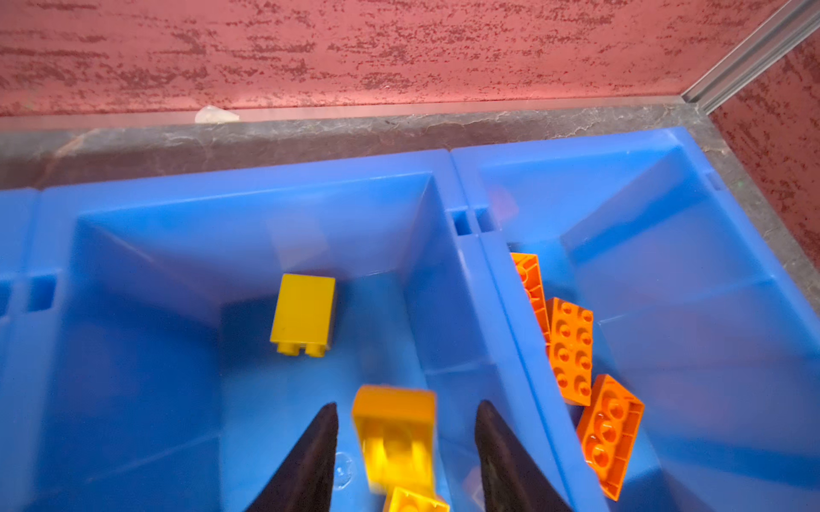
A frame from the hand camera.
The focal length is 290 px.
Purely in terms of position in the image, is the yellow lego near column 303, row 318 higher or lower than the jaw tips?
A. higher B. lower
A.
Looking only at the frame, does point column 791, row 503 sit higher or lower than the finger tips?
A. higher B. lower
B.
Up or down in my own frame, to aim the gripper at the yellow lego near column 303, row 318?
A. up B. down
B.
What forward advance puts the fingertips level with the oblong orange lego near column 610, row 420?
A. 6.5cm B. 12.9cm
A.
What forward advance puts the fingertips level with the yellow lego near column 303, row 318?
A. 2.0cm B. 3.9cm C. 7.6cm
C.
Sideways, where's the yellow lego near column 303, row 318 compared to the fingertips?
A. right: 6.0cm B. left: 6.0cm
B.
